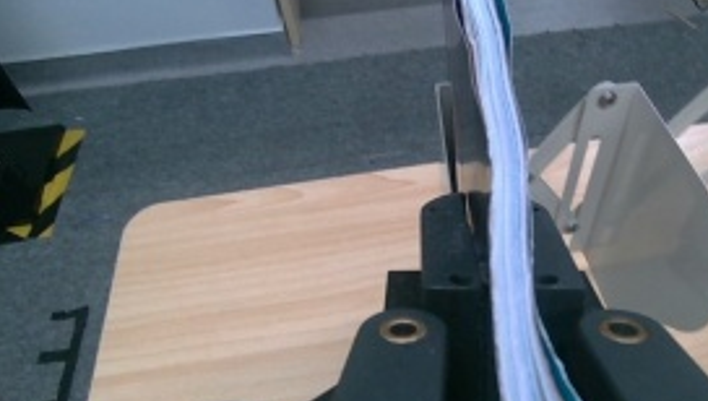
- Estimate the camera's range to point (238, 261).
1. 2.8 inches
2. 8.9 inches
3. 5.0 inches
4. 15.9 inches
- 4
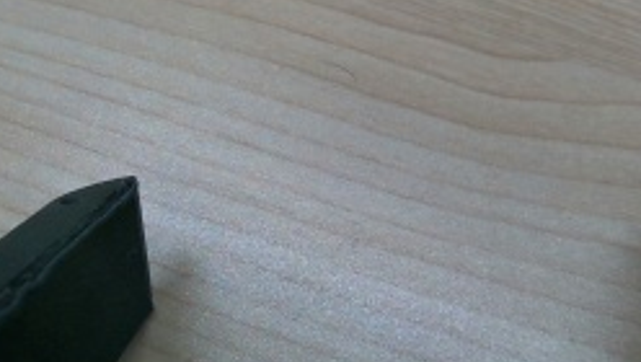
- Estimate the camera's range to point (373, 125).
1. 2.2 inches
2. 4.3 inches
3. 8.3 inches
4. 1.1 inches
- 2
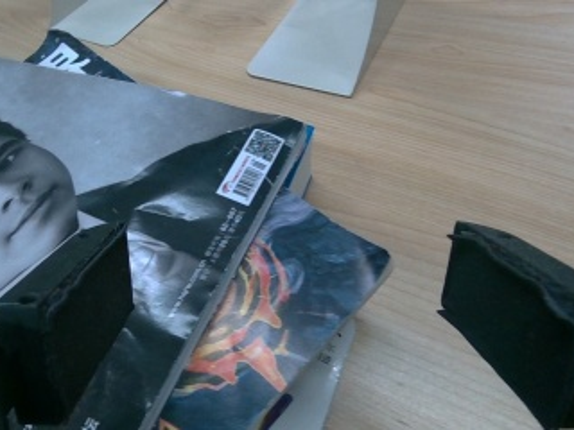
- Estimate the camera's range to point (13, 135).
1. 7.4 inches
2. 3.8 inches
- 1
